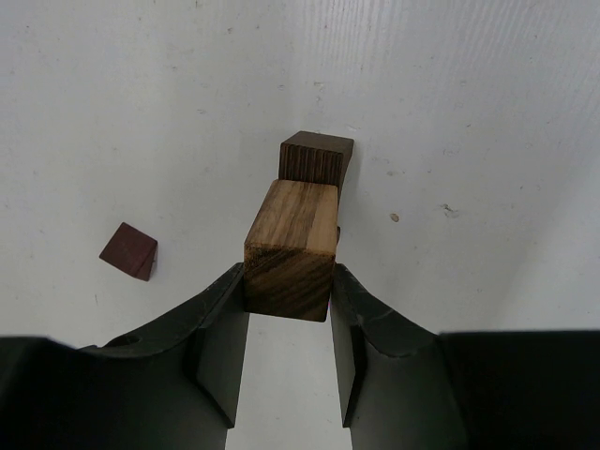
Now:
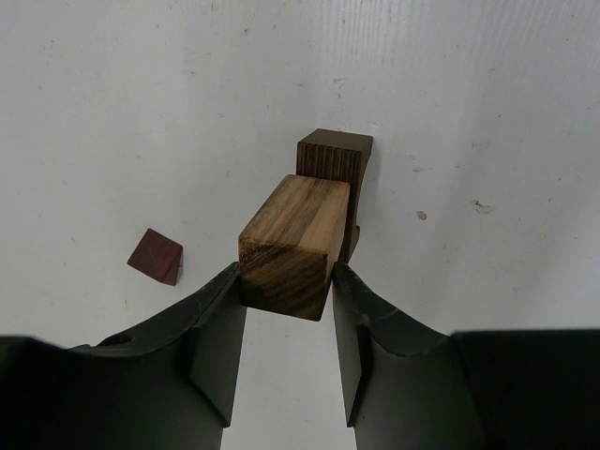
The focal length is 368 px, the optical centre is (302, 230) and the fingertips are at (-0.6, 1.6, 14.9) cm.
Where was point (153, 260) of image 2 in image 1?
[126, 254]
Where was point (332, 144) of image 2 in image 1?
[314, 146]
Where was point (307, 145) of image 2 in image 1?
[290, 146]
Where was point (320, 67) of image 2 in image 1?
[301, 70]
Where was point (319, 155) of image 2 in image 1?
[301, 155]
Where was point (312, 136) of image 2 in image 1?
[295, 137]
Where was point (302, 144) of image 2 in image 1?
[285, 145]
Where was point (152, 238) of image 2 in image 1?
[126, 232]
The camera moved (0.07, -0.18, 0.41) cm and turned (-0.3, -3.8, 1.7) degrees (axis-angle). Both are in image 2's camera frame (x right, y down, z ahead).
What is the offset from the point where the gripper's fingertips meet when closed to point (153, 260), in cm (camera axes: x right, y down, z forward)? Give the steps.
Match in image 1: (126, 254)
Lens distortion: small
Corrected for the turn = (126, 254) rotated by (0.3, 3.8, -1.7) degrees = (156, 256)
Shift in y = 256 − 260 = -4 px, too small to triangulate
Depth by eye ≈ 25.5 cm
Right of the camera = (x − centre x) × depth ÷ focal length = (153 − 302) × 25.5 ÷ 368 = -10.3 cm
Down from the camera = (y − centre y) × depth ÷ focal length = (260 − 230) × 25.5 ÷ 368 = 2.1 cm
From the fingertips = (right, down, depth) − fingertips = (-10.3, 2.1, 25.5) − (-0.6, 1.6, 14.9) = (-9.7, 0.5, 10.6) cm
Is that point where the fingertips would close? no
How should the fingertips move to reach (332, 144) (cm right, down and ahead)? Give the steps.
Match in image 1: (314, 146)
Lens distortion: small
Corrected for the turn = (314, 146) rotated by (0.3, 3.8, -1.7) degrees = (336, 143)
Shift in x = 336 − 332 = 4 px, too small to triangulate
Depth by eye ≈ 16.2 cm
Right of the camera = (x − centre x) × depth ÷ focal length = (332 − 302) × 16.2 ÷ 368 = 1.3 cm
Down from the camera = (y − centre y) × depth ÷ focal length = (144 − 230) × 16.2 ÷ 368 = -3.8 cm
From the fingertips = (right, down, depth) − fingertips = (1.3, -3.8, 16.2) − (-0.6, 1.6, 14.9) = (1.9, -5.4, 1.3) cm
Is that point where the fingertips would close? no
